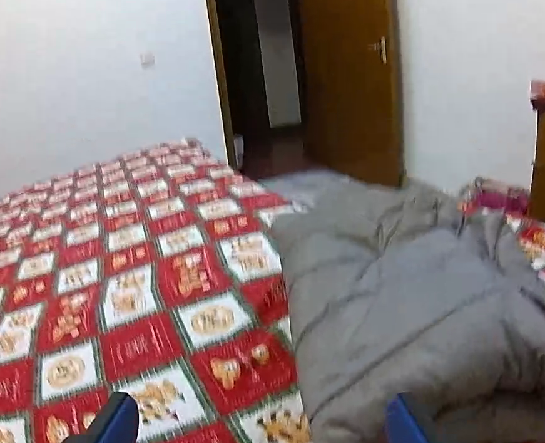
Between the surface at (188, 99) and the surface at (5, 168), the distance is 1.18m.
Between the surface at (443, 375) and the surface at (487, 239), the distance is 0.13m.
Between the surface at (20, 76) and the surface at (150, 121), the distance is 0.86m.
The z-distance from the camera to the surface at (329, 74) is 2.46m.
The camera is separated from the surface at (443, 375) by 0.14m.
The scene depth at the surface at (150, 121) is 2.19m.
Seen from the camera, of the surface at (487, 239) and the surface at (20, 76) the further one is the surface at (20, 76).
Of the surface at (188, 99) and the surface at (5, 168), the camera is closer to the surface at (5, 168).
